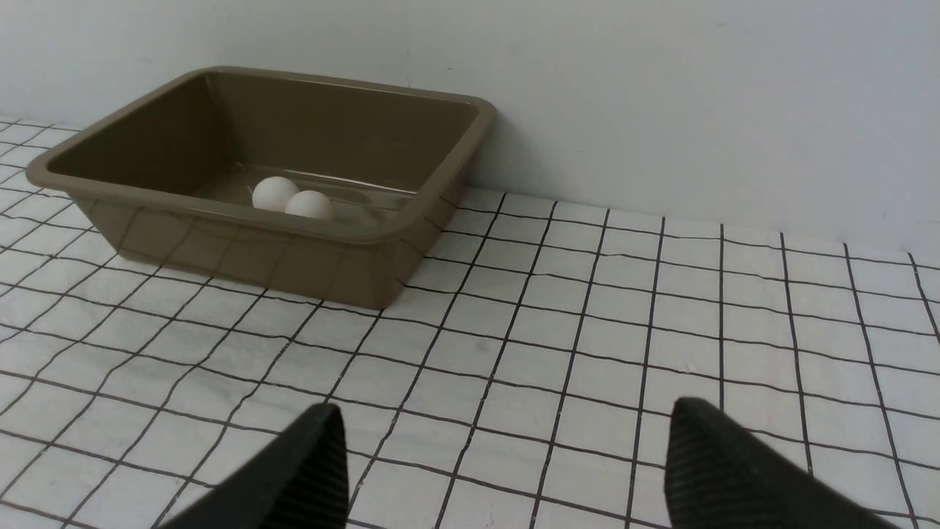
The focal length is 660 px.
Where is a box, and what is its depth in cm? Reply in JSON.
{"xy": [411, 220], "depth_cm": 44.3}
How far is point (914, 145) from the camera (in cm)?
52.8
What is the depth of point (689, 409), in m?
0.11
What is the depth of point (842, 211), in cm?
57.9
